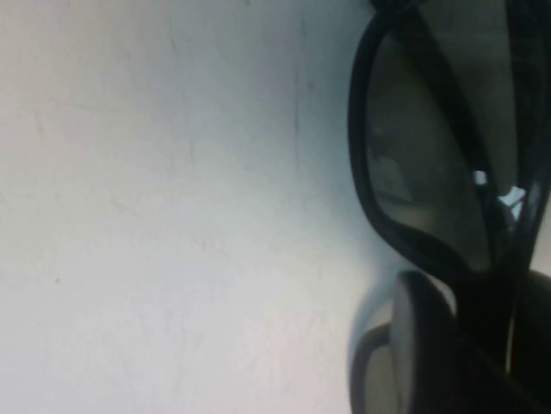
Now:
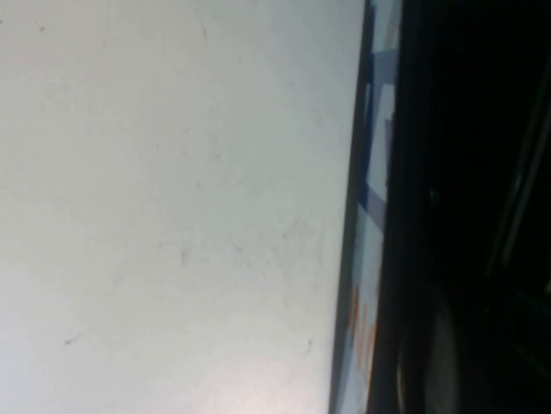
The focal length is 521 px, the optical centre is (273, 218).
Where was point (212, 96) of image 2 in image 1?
out of view
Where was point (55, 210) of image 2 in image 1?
out of view
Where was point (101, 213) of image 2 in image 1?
out of view
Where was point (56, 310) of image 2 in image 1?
out of view
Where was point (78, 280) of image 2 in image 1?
out of view
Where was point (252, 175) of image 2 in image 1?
out of view
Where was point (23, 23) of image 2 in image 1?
out of view
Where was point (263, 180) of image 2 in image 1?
out of view
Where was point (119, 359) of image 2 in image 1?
out of view
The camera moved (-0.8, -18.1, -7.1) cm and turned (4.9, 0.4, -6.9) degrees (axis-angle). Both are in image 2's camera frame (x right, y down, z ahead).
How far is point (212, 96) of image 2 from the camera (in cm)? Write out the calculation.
Match in image 1: out of view, so can't triangulate
Estimated depth ≈ 14.1 cm
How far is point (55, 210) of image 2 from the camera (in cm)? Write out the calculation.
Match in image 1: out of view, so can't triangulate
Estimated depth ≈ 14.7 cm
